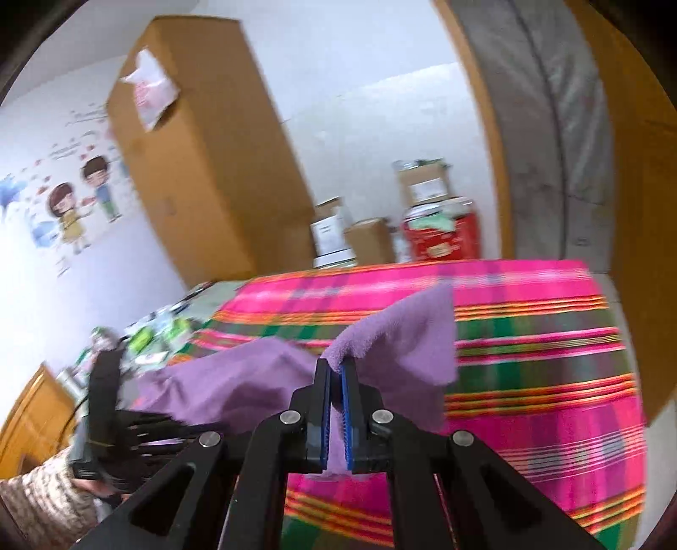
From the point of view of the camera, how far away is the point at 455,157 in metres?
0.93

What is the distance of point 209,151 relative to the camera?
0.81m

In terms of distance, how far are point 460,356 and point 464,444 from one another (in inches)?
9.61

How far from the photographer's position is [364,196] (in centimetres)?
125.4

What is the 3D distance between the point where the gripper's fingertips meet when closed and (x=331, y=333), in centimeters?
26.8

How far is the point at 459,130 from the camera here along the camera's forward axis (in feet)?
2.78

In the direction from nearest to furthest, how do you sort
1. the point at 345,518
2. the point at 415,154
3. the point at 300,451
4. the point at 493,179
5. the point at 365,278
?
the point at 300,451
the point at 345,518
the point at 365,278
the point at 493,179
the point at 415,154

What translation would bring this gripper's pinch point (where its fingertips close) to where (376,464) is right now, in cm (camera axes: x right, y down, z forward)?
(1.1, 1.2, -6.5)

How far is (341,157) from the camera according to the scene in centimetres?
117.3

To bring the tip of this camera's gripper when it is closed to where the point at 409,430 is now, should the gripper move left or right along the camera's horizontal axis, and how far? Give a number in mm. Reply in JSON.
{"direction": "right", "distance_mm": 21}

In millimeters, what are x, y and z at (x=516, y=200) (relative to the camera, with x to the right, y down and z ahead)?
(997, -531, 1108)

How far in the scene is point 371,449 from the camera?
0.07 meters

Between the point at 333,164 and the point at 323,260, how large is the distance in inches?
20.32

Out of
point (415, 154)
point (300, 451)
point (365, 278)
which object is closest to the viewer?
point (300, 451)

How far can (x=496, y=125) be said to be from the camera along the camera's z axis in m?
0.74

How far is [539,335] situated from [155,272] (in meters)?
1.80

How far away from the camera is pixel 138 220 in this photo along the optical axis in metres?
1.22

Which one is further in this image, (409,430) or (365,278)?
(365,278)

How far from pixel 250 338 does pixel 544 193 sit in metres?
1.55

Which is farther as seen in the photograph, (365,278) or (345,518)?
(365,278)

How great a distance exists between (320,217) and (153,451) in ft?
4.56

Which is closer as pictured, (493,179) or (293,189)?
(493,179)

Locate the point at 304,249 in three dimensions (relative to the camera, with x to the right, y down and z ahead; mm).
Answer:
(-164, -246, 1339)

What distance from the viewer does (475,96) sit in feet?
2.31

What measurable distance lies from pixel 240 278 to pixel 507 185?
51.03 inches

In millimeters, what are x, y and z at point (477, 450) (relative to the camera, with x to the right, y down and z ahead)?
(41, 44, 57)

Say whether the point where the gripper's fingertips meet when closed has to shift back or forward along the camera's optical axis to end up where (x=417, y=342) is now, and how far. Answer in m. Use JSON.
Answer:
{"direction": "forward", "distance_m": 0.031}
